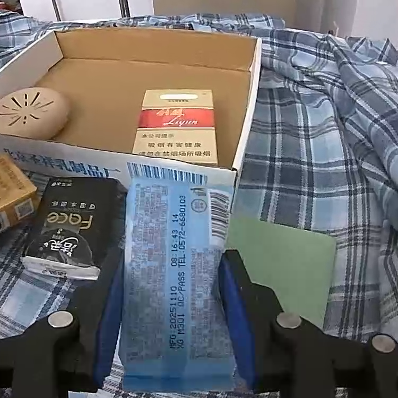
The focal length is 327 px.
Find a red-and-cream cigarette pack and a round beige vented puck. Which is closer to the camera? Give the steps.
Red-and-cream cigarette pack: pixel (176, 129), depth ≈ 22.5 cm
Round beige vented puck: pixel (28, 113), depth ≈ 26.8 cm
Comparison: 22.5 < 26.8
Answer: red-and-cream cigarette pack
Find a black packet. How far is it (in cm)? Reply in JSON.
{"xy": [69, 234], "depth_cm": 17.6}
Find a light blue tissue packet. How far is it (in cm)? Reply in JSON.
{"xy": [175, 277], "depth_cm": 10.5}
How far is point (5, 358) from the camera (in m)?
0.064
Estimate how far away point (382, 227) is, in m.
0.179
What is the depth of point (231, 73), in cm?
31.5
